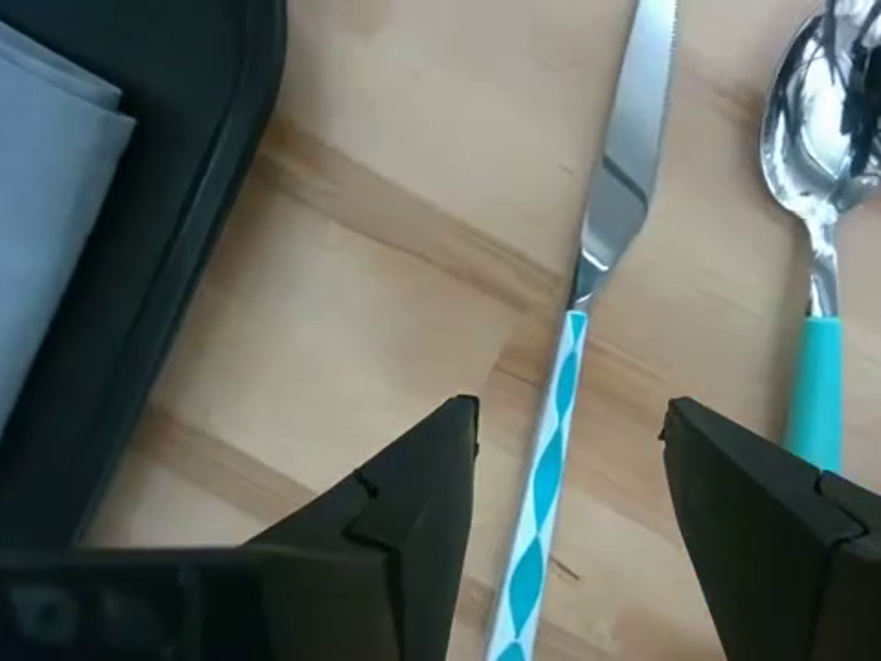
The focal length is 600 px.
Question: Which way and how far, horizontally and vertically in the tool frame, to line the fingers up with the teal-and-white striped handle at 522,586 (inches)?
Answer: left by 0.5, down by 3.3

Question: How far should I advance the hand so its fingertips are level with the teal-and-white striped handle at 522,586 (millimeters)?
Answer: 51

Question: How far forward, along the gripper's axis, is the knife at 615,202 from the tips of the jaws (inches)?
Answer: 3.3

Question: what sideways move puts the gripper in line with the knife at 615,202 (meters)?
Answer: right by 0.016

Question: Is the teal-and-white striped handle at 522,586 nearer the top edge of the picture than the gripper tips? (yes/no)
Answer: no

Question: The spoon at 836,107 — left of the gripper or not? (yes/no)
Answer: no

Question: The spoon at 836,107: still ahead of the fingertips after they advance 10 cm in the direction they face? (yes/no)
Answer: no

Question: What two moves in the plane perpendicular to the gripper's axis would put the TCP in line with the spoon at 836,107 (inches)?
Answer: right by 2.9, up by 2.2

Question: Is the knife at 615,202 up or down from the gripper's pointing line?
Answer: up

